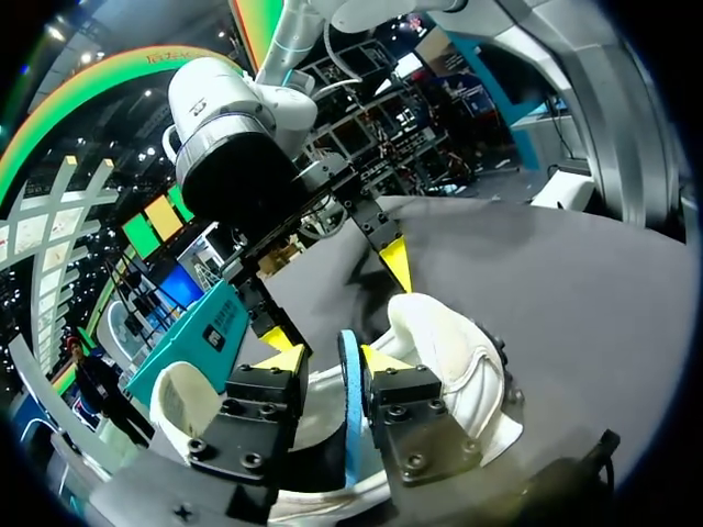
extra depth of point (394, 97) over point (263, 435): 199 cm
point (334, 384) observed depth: 14 cm
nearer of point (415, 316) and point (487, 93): point (415, 316)
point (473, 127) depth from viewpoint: 326 cm
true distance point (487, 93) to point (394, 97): 280 cm
